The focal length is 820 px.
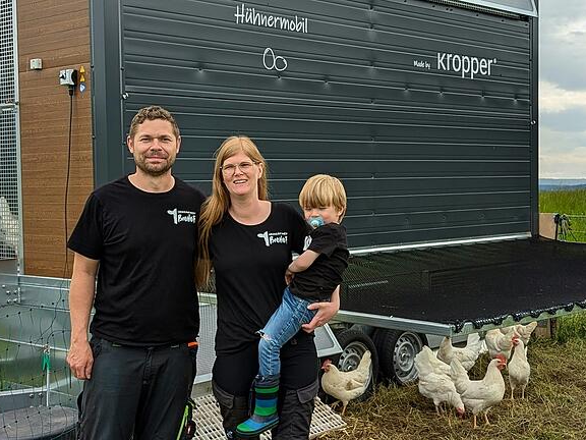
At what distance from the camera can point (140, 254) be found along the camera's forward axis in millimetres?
2903

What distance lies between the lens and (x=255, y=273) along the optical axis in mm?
3026

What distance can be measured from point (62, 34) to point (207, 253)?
7.71 feet

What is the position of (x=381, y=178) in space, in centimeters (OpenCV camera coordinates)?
(71, -33, 664)

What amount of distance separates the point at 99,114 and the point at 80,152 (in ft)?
0.88

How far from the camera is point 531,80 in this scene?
8.41 meters

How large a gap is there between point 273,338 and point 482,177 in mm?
5224

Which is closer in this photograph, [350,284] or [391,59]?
[350,284]

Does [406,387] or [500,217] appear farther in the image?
[500,217]

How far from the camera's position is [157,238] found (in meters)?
2.91

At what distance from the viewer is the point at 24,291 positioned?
16.6 ft

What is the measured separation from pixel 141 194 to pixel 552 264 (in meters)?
4.60

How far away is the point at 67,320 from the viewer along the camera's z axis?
4783mm

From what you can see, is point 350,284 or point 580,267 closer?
point 350,284

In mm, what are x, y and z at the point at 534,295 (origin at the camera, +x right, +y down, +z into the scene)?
(1467, 460, 5028)

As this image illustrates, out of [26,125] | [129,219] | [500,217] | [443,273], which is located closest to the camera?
[129,219]

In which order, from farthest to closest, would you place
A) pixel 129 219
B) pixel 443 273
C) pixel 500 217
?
pixel 500 217, pixel 443 273, pixel 129 219

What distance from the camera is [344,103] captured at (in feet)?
20.6

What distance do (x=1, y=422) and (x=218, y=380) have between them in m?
1.54

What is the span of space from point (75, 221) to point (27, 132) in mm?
666

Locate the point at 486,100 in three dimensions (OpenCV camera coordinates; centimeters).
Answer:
(184, -113, 784)

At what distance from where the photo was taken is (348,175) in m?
6.35

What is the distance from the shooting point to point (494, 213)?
7.99 metres
